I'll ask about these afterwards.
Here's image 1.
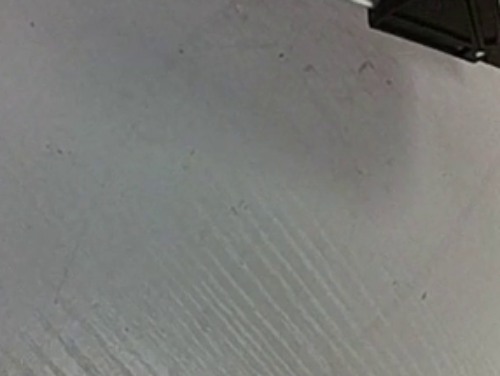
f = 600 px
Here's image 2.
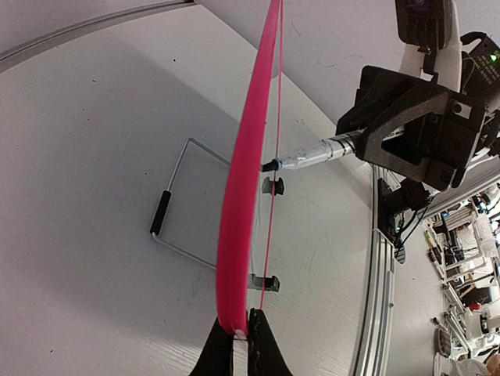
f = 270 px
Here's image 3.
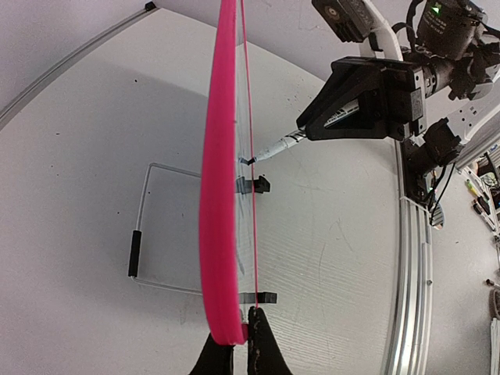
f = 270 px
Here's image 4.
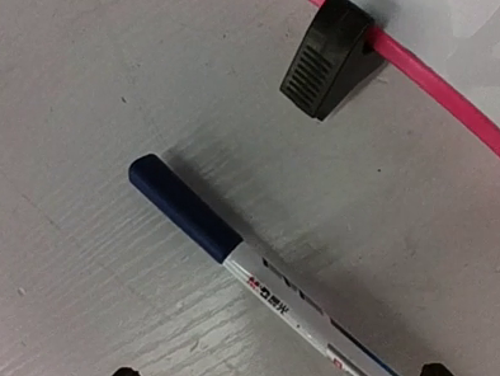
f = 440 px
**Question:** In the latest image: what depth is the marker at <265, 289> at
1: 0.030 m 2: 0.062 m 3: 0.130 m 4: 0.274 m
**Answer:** 3

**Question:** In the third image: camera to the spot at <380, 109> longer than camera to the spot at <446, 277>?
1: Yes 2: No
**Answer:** 2

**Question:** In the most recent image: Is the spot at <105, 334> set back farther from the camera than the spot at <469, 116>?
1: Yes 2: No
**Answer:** 1

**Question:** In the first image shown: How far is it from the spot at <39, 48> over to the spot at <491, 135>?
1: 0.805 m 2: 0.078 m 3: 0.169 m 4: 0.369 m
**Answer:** 3

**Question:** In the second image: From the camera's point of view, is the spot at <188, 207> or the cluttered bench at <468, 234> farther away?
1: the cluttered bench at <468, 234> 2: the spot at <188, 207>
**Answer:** 1

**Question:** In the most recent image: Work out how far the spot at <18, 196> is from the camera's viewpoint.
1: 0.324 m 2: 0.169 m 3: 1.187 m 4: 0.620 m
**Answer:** 2

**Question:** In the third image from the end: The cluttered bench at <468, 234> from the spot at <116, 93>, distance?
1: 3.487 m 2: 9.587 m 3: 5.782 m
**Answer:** 1

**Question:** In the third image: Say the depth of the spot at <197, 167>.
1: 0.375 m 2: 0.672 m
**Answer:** 1

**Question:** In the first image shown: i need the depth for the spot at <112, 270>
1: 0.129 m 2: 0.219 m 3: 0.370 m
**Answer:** 1

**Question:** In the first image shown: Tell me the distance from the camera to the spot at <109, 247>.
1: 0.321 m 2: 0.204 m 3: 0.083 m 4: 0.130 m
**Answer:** 4

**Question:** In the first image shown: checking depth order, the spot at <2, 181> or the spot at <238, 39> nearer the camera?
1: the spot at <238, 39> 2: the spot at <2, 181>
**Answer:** 2

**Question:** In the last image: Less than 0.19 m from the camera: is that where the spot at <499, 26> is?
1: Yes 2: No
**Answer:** 1

